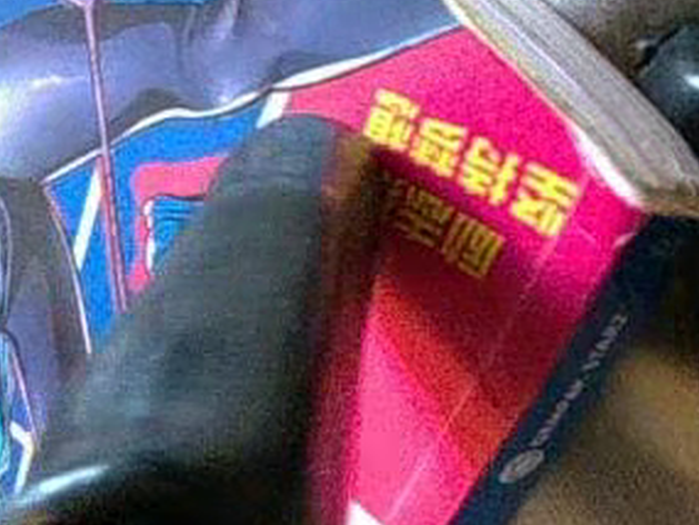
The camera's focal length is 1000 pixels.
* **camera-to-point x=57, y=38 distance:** 14.5 cm
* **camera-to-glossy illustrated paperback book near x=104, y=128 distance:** 14.0 cm
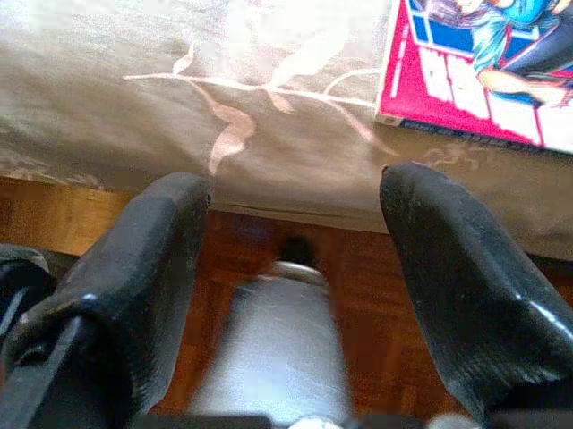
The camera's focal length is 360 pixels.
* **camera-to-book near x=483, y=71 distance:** 23.2 cm
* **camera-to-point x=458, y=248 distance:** 6.4 cm
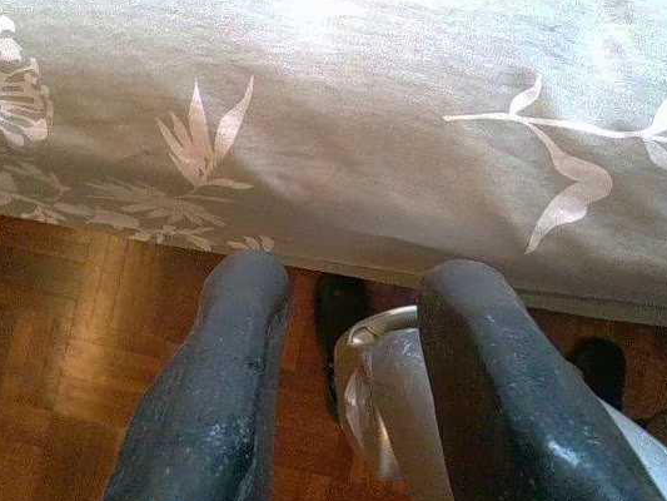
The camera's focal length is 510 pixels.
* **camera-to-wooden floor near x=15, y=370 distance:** 67.1 cm
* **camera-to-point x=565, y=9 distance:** 22.3 cm
